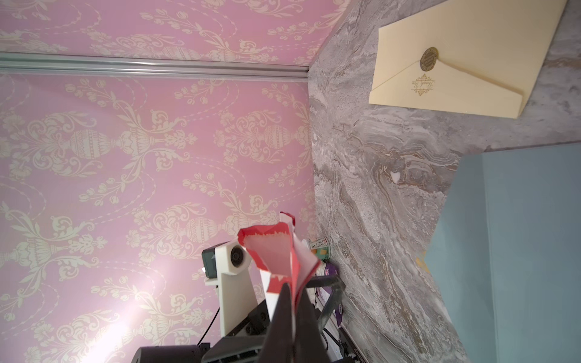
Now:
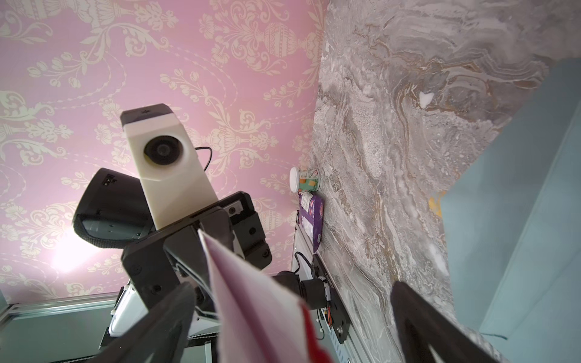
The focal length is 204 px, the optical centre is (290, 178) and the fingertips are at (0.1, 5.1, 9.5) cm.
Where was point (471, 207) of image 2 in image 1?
[447, 262]
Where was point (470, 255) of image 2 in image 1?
[462, 304]
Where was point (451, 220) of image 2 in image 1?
[439, 275]
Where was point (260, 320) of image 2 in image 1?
out of view
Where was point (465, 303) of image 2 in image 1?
[480, 353]
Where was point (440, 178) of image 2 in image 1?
[424, 237]
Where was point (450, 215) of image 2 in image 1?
[437, 271]
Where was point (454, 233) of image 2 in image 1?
[443, 286]
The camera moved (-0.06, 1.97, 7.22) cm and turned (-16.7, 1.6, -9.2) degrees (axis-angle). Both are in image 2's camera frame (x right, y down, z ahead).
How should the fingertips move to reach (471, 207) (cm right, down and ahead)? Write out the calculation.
Same point in image 1: (447, 262)
Lens distortion: small
Without the rotation = (447, 262) rotated by (16.7, -1.6, 9.2) degrees = (416, 218)
Disparity in x = 416 - 471 = -55 px
Pixels from centre = 416 - 290 = 126 px
Depth = (focal length × move right - pixels from centre × move ahead) / disparity = (204 × (-0.06) - 126 × 7.22) / (-55) = (-12.24 - 909.72) / (-55) = -921.96 / (-55) = 16.8 cm
Right of the camera = (x - centre x) × depth / focal length = (471 - 290) × 16.8 / 204 = 14.9 cm
Down from the camera = (y - centre y) × depth / focal length = (207 - 178) × 16.8 / 204 = 2.4 cm
From the fingertips = (right, down, depth) - fingertips = (14.9, 2.4, 16.8) - (0.1, 5.1, 9.5) = (14.8, -2.7, 7.3) cm
Between the fingers? no
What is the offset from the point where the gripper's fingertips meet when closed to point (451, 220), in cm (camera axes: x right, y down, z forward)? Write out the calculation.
Same point in image 1: (439, 275)
Lens distortion: small
Without the rotation = (439, 275) rotated by (16.7, -1.6, 9.2) degrees = (406, 227)
Disparity in x = 406 - 451 = -45 px
Pixels from centre = 406 - 290 = 116 px
Depth = (focal length × move right - pixels from centre × move ahead) / disparity = (204 × (-0.06) - 116 × 7.22) / (-45) = (-12.24 - 837.52) / (-45) = -849.76 / (-45) = 18.9 cm
Right of the camera ≈ 15.0 cm
Down from the camera ≈ 3.7 cm
From the fingertips = (right, down, depth) - fingertips = (15.0, 3.7, 18.9) - (0.1, 5.1, 9.5) = (14.9, -1.4, 9.4) cm
Between the fingers? no
